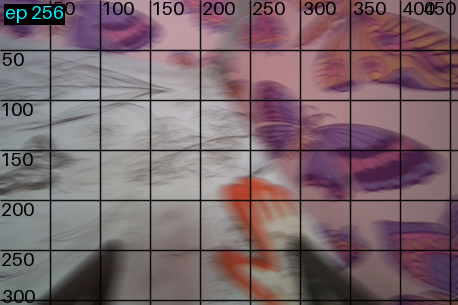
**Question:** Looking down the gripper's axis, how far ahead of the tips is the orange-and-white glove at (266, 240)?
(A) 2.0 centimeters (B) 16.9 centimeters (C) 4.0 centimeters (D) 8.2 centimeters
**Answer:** D

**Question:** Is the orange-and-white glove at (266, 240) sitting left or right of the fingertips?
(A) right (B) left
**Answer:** A

